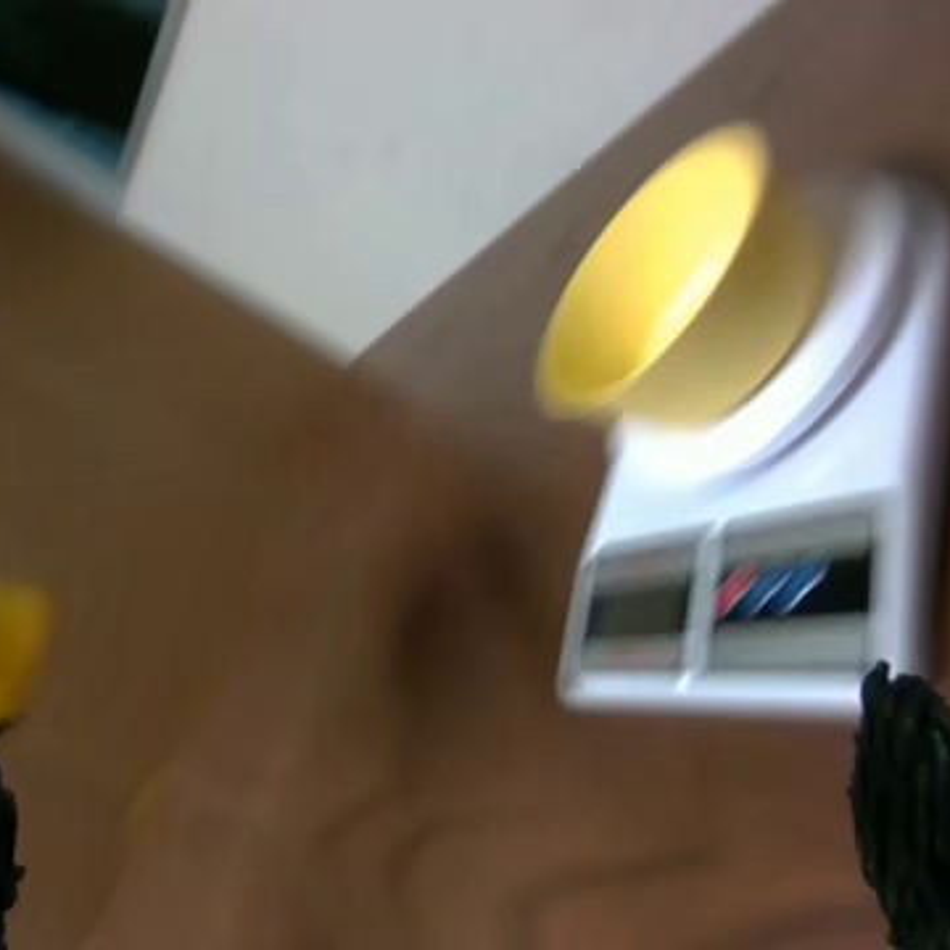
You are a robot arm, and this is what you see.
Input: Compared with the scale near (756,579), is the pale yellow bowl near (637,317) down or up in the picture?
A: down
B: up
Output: B: up
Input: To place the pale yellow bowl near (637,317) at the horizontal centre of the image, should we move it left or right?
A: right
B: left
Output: B: left
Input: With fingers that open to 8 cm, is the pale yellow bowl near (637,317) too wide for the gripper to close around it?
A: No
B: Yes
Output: B: Yes
